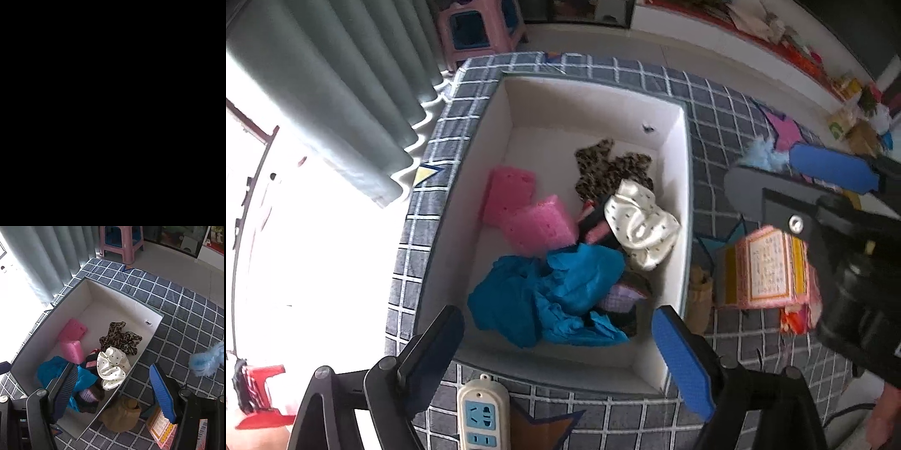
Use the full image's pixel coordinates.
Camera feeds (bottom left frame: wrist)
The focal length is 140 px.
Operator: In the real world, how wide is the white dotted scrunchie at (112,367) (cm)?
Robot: My estimate is 6.5 cm.
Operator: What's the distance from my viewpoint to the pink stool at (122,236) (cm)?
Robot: About 99.5 cm.
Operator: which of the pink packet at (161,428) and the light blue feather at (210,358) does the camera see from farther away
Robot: I'd go with the light blue feather.
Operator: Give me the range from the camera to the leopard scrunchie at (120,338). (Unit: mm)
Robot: About 318 mm from the camera.
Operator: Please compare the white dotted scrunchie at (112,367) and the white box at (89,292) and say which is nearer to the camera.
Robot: The white dotted scrunchie, I think.
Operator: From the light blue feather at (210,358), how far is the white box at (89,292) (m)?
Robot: I'd say 0.334 m.
